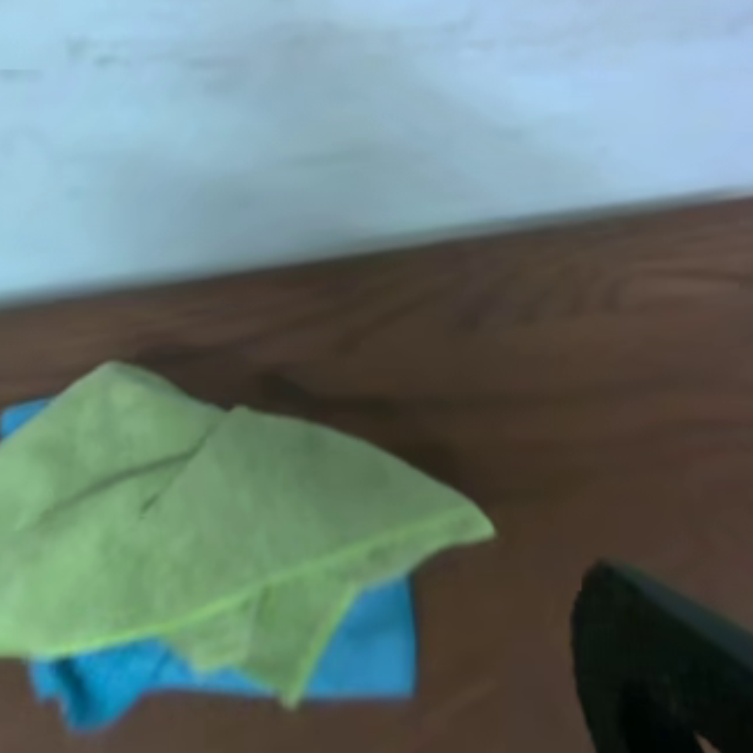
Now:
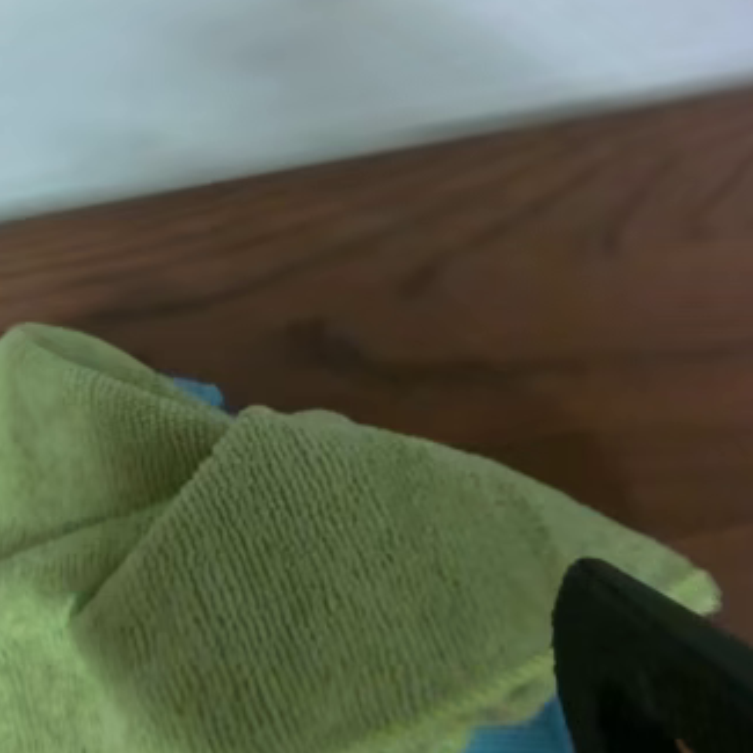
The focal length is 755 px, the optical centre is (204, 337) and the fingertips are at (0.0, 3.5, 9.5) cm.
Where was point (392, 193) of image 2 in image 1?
[333, 286]
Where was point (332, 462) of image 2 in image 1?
[276, 439]
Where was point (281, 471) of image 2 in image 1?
[251, 443]
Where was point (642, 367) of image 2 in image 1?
[483, 403]
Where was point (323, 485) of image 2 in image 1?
[271, 450]
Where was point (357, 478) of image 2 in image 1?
[288, 447]
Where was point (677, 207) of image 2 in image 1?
[517, 301]
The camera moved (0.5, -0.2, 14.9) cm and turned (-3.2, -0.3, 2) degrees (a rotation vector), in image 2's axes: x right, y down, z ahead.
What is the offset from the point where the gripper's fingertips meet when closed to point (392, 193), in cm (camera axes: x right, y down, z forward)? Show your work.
Same point in image 1: (333, 286)
Lens distortion: small
Without the rotation = (333, 286) rotated by (3.2, 0.3, -2) degrees = (335, 239)
Shift in x = 335 - 392 = -57 px
Pixels from centre = 335 - 204 = 131 px
Depth = (focal length * move right - pixels from centre * move ahead) / shift = (755 * 0.5 - 131 * 14.9) / (-57) = (377.5 - 1951.9) / (-57) = -1574.4 / (-57) = 27.6 cm
Right of the camera = (x - centre x) * depth / focal length = (392 - 204) * 27.6 / 755 = 6.9 cm
Down from the camera = (y - centre y) * depth / focal length = (193 - 337) * 27.6 / 755 = -5.3 cm
Offset = (right, down, depth) - fingertips = (6.9, -5.3, 27.6) - (0.0, 3.5, 9.5) = (6.9, -8.8, 18.1) cm
Would closing now pinch that exact spot? no
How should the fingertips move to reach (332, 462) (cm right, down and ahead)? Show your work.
Same point in image 1: (276, 439)
Lens distortion: small
Without the rotation = (276, 439) rotated by (3.2, 0.3, -2) degrees = (282, 394)
Shift in y = 394 - 462 = -68 px
Pixels from centre = 394 - 337 = 57 px
Depth = (focal length * move down - pixels from centre * move ahead) / shift = (755 * (-0.2) - 57 * 14.9) / (-68) = (-151 - 849.3) / (-68) = -1000.3 / (-68) = 14.7 cm
Right of the camera = (x - centre x) * depth / focal length = (332 - 204) * 14.7 / 755 = 2.5 cm
Down from the camera = (y - centre y) * depth / focal length = (462 - 337) * 14.7 / 755 = 2.4 cm
Offset = (right, down, depth) - fingertips = (2.5, 2.4, 14.7) - (0.0, 3.5, 9.5) = (2.5, -1.1, 5.2) cm
Would closing now pinch that exact spot? no
